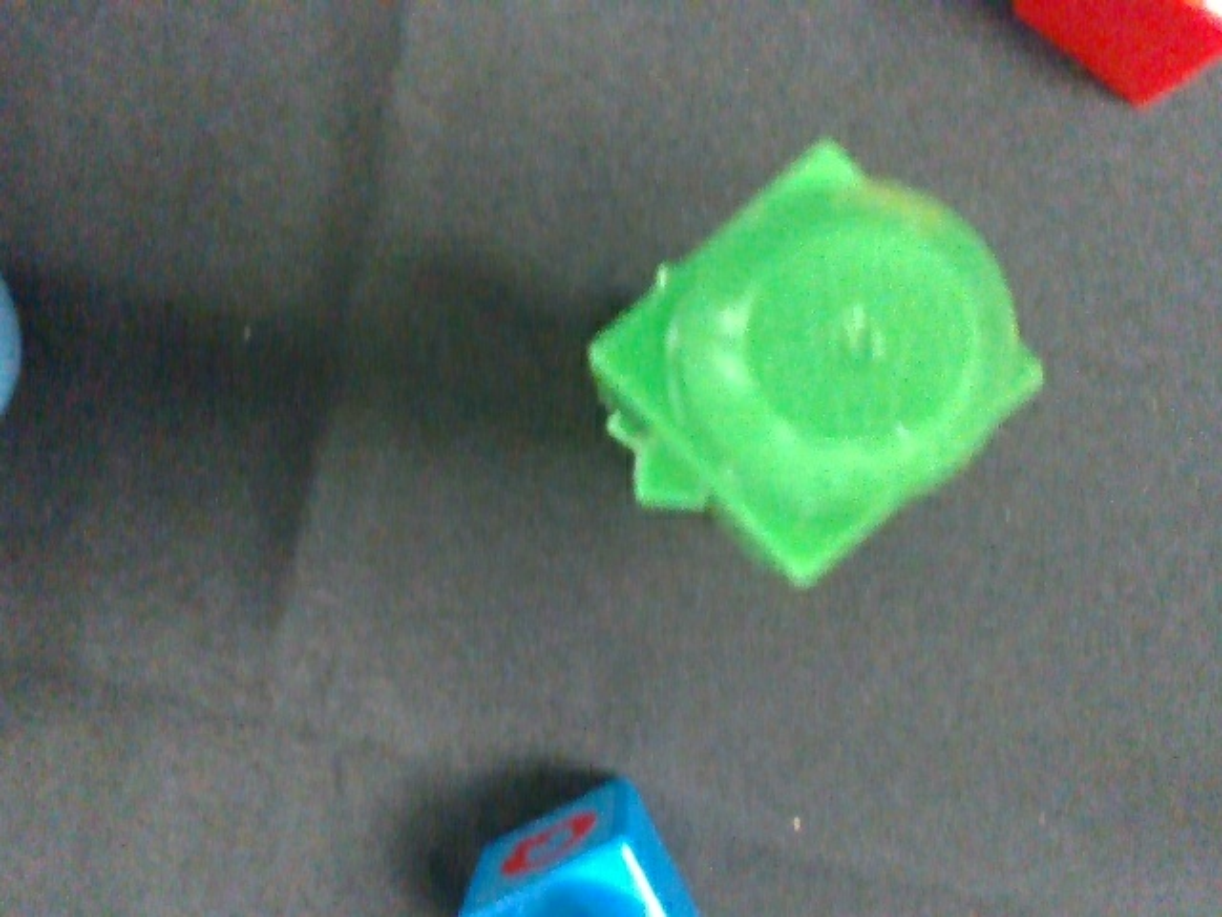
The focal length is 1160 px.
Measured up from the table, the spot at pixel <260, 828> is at 0.000 meters.
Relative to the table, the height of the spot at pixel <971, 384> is 0.132 meters.
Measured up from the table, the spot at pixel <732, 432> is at 0.127 meters.
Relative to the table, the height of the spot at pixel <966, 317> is 0.133 meters.
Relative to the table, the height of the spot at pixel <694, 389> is 0.126 meters.
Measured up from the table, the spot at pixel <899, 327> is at 0.133 meters.
